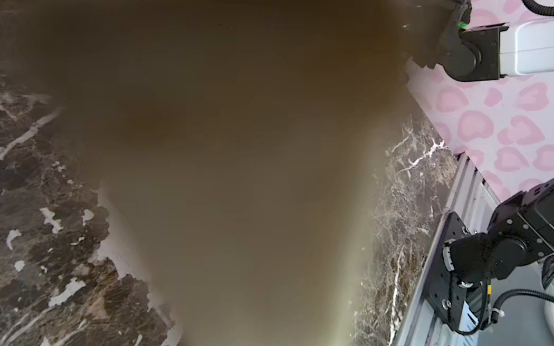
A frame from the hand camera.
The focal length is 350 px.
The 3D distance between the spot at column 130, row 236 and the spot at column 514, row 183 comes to 80.5 cm.
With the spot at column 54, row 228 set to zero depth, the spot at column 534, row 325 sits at 36.2 cm.
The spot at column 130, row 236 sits 29.9 cm from the camera.
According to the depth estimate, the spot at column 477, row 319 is 51.7 cm from the camera.
